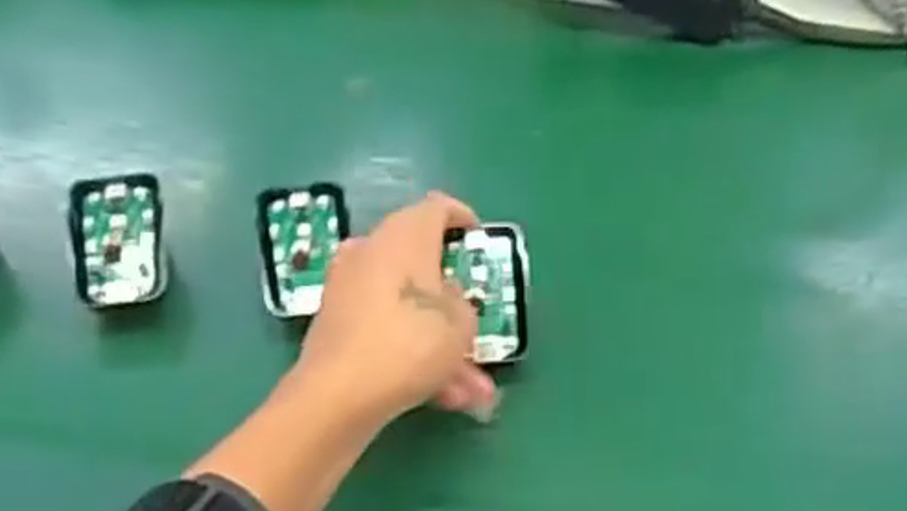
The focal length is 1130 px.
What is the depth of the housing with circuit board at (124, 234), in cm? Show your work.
Edge pixels: (119, 175), (119, 309)
Actual size ≈ 6.4 cm
Apparent size = 309 − 175 = 134 px
Distance = focal length × actual size / apparent size = 1130 × 6.4 / 134 = 54.0 cm
